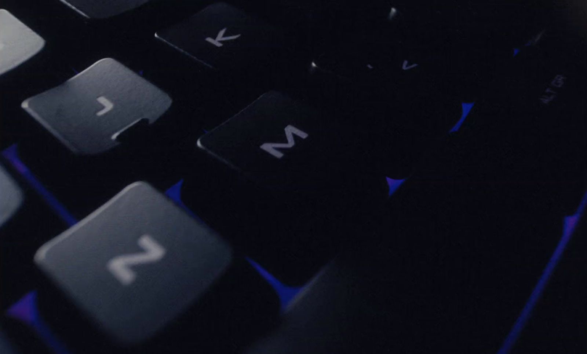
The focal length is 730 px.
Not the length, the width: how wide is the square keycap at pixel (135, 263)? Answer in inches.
0.6 inches

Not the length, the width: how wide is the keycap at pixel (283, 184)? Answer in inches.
0.6 inches

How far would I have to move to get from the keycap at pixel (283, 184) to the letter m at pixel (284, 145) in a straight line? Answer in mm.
6 millimetres

